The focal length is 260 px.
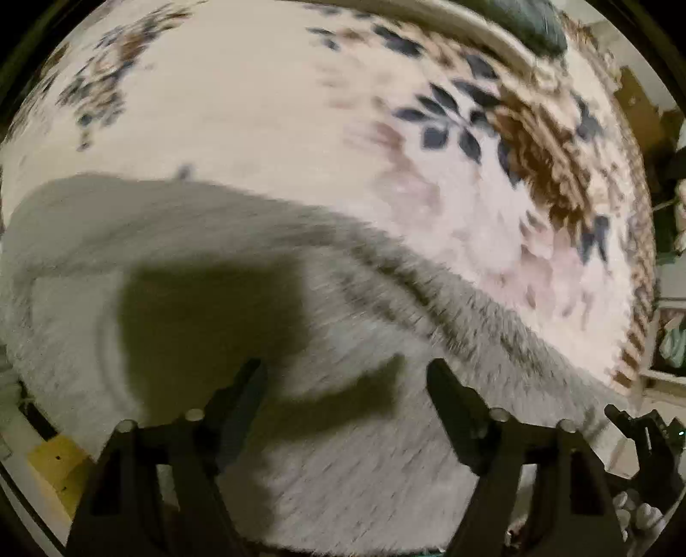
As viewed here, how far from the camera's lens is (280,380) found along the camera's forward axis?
114 mm

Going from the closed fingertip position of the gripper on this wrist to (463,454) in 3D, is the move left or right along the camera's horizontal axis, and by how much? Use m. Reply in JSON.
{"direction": "right", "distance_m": 0.038}

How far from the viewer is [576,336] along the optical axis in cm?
20.0

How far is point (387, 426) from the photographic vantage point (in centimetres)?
11.6

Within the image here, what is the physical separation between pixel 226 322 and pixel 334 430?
71 millimetres

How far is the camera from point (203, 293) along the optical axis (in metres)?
0.12

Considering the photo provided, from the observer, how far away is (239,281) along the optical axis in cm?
12.4

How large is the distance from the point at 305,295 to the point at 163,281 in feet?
0.25

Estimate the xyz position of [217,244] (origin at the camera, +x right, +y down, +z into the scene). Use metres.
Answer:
(-0.068, -0.024, 0.125)

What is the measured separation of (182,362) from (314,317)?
0.232 ft

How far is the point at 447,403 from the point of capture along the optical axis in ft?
0.28

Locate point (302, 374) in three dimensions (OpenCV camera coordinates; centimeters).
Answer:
(-2.1, 3.9, 11.7)

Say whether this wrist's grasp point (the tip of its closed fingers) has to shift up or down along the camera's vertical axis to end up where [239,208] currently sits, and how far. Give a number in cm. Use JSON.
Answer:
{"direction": "up", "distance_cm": 8.0}

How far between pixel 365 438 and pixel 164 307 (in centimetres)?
11.8

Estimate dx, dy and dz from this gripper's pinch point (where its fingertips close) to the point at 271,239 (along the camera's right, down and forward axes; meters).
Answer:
(-0.041, -0.061, 0.004)

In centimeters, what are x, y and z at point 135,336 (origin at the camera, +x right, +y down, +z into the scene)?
(-11.2, 2.4, 10.5)

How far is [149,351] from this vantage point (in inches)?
4.14

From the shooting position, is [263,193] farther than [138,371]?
Yes

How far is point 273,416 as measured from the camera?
106mm

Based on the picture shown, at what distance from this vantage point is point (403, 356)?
13.0 centimetres

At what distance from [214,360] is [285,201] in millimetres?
94

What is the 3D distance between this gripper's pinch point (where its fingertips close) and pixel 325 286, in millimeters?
38

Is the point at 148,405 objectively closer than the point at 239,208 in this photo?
Yes
